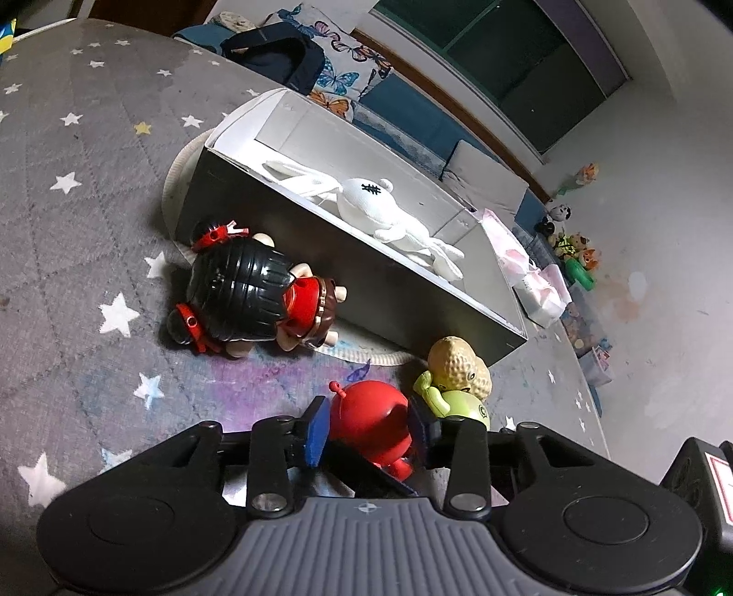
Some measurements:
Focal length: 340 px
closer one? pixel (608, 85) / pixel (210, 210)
Pixel (210, 210).
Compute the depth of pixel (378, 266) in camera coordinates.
Approximately 205mm.
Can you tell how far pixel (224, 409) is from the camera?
Approximately 160mm.
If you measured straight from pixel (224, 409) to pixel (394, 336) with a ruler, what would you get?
Approximately 142mm.
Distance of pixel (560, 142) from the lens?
Approximately 2451mm.
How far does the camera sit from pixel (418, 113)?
Approximately 1668mm.
